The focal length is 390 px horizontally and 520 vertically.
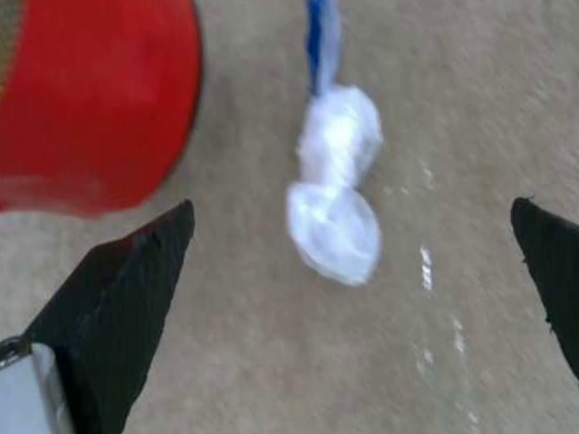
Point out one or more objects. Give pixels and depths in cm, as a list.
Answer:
- white-and-blue wad [336, 200]: 28.4 cm

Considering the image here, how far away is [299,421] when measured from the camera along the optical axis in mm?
314

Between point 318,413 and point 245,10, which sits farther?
point 245,10

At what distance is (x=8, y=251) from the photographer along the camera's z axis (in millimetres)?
489

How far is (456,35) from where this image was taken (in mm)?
324

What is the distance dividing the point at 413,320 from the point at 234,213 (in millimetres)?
182

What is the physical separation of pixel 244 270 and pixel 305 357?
84 millimetres

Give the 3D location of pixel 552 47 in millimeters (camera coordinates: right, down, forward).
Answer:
(205, -100, 290)

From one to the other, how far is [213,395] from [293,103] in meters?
0.213

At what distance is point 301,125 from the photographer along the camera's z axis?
1.214 ft

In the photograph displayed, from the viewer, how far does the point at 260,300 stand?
0.349m

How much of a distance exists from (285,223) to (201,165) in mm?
113

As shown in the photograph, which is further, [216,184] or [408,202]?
[216,184]

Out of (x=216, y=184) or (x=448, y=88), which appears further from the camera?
(x=216, y=184)

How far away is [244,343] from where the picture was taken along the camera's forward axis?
13.68 inches

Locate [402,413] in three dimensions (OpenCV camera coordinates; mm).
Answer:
(84, 109, 284)

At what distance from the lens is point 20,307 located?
0.464 m

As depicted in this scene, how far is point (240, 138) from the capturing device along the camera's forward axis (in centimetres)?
39.9
